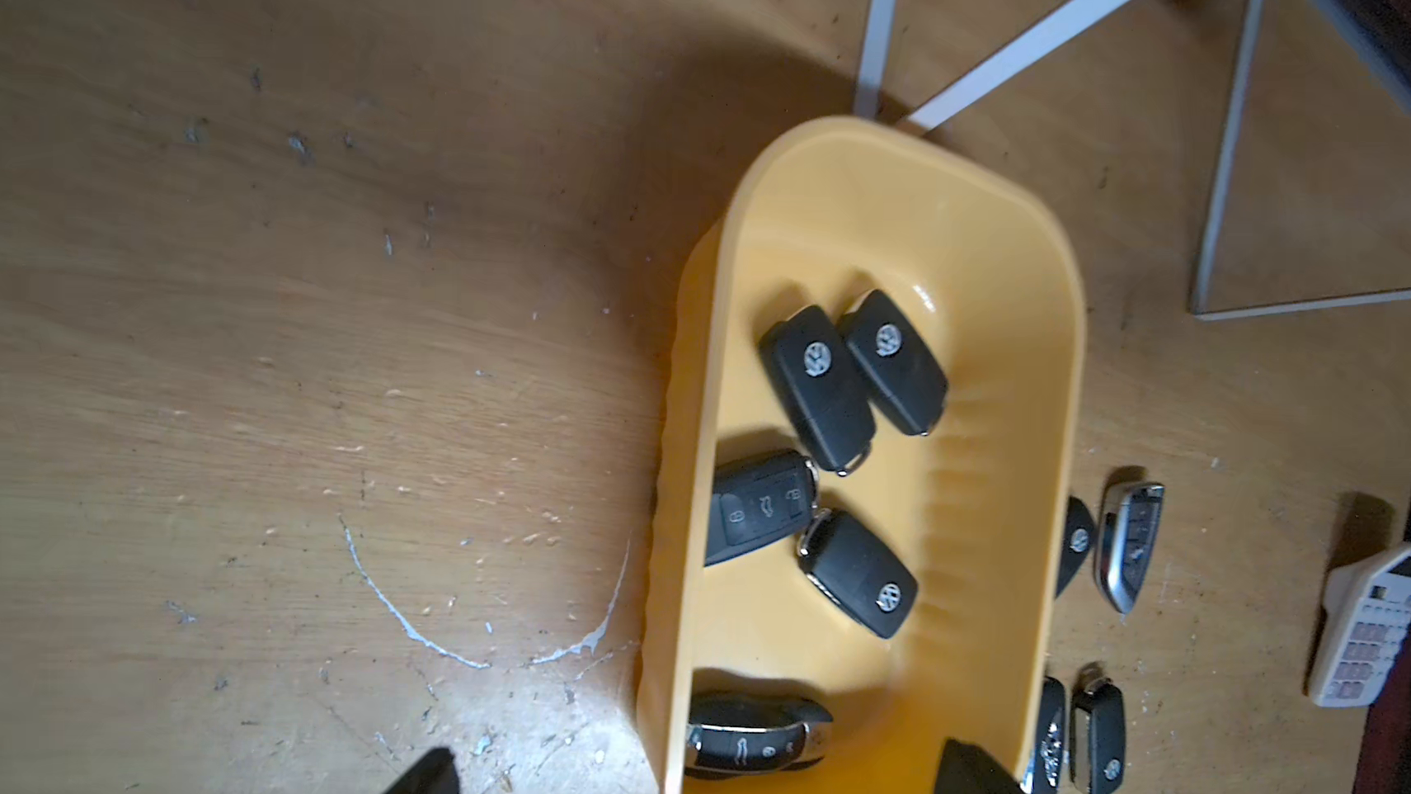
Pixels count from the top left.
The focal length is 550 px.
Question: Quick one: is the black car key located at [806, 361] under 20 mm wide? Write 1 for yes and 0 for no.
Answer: 0

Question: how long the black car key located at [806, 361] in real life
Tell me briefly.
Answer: Best guess, 67 mm.

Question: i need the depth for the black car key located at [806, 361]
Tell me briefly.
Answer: Maybe 231 mm.

